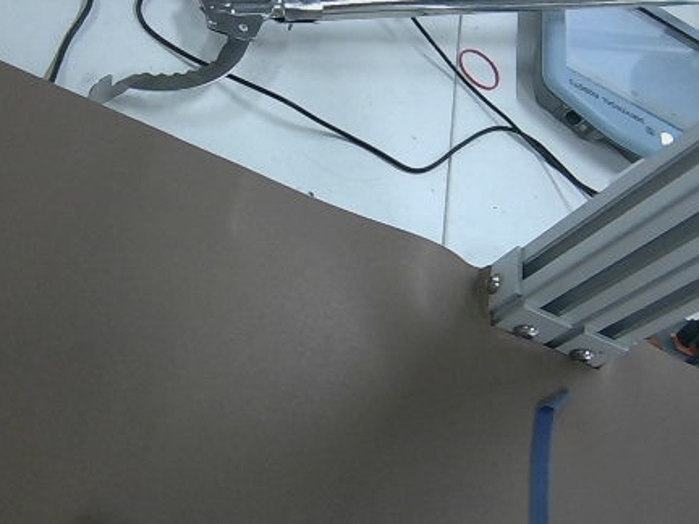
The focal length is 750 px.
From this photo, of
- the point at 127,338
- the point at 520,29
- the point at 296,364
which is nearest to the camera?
the point at 127,338

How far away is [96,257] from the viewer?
275 mm

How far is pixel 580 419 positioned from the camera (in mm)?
351

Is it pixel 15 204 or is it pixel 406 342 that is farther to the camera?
pixel 406 342

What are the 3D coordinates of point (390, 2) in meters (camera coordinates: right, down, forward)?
(0.031, -0.192, 0.549)

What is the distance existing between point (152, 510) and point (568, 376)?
0.202 m

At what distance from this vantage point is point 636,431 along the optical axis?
36.5 cm

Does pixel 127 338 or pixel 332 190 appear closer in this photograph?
pixel 127 338

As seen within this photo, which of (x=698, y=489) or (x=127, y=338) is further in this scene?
(x=698, y=489)

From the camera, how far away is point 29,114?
0.945 ft

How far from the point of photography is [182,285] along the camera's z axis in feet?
0.940

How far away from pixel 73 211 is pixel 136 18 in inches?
9.72

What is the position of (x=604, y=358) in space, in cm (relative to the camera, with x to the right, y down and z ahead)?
(11.8, 4.4, 35.8)

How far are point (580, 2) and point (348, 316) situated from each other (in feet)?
1.540

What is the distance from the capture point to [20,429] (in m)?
0.237

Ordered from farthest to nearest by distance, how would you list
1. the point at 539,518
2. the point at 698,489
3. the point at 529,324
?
1. the point at 698,489
2. the point at 529,324
3. the point at 539,518

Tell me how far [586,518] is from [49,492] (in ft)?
0.714

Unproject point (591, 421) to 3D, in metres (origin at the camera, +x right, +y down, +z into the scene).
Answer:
(0.111, 0.073, 0.354)

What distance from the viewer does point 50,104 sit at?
294 mm

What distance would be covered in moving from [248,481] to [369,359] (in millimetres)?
73

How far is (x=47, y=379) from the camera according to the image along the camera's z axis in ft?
0.811

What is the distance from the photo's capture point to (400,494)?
0.953 feet

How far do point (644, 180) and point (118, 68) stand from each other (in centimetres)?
31.7
